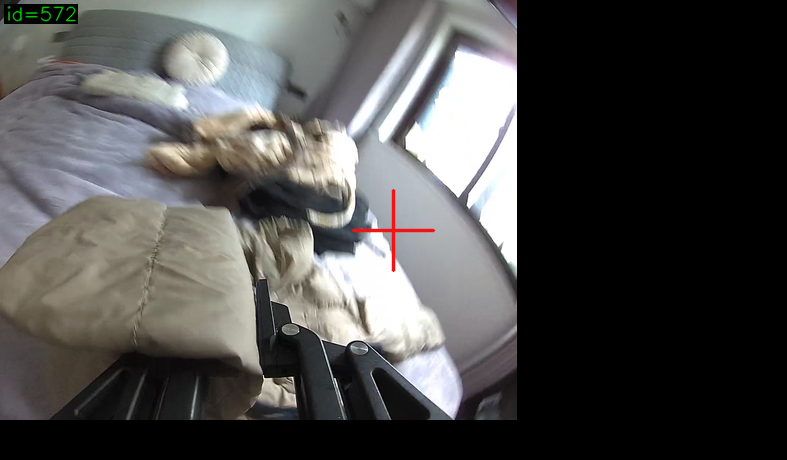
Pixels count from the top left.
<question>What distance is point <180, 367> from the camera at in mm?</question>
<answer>55mm</answer>
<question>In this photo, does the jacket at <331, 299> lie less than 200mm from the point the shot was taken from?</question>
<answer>No</answer>
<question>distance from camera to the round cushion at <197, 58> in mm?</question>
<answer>1070mm</answer>
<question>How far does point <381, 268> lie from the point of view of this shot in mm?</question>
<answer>641mm</answer>
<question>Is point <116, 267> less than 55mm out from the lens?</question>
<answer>No</answer>
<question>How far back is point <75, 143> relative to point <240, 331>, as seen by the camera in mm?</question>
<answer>380mm</answer>
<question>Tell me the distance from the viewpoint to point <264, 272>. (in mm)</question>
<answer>341mm</answer>
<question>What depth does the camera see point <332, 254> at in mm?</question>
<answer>581mm</answer>
